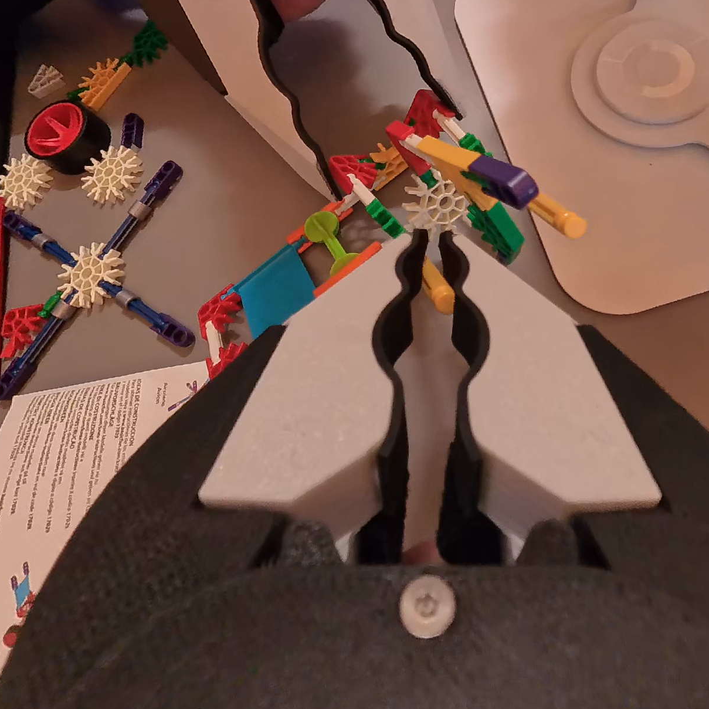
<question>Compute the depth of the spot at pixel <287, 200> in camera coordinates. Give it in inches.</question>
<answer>Somewhere near 10.6 inches.</answer>
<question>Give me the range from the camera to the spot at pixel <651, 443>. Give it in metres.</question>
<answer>0.067 metres.</answer>
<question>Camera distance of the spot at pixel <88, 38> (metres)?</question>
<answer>It's roughly 0.342 metres from the lens.</answer>
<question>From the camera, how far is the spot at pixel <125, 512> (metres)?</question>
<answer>Its depth is about 0.072 metres.</answer>
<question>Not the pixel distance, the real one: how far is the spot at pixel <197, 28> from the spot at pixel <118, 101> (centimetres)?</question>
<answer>Around 17.5 centimetres, point to point.</answer>
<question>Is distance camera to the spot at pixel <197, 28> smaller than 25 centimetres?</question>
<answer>Yes</answer>
